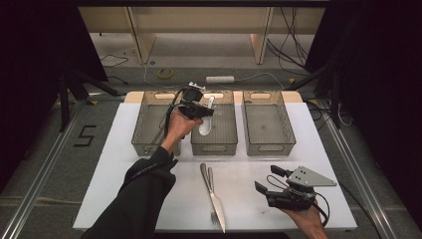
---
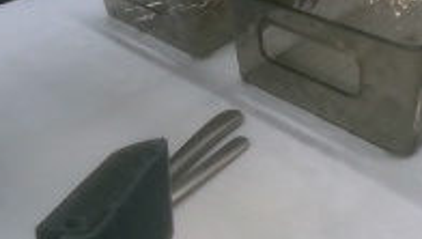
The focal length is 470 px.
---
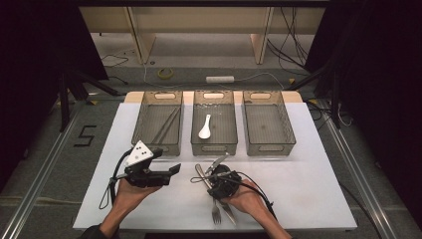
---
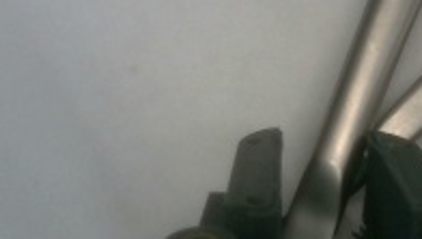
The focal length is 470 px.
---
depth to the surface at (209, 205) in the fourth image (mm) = 82
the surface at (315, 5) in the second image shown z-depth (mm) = 394
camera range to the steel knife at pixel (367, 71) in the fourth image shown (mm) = 113
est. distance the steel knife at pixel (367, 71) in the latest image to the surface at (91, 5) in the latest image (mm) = 78
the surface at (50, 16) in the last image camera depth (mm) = 141
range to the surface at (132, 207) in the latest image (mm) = 123
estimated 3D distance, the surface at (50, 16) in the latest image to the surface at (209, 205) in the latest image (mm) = 86
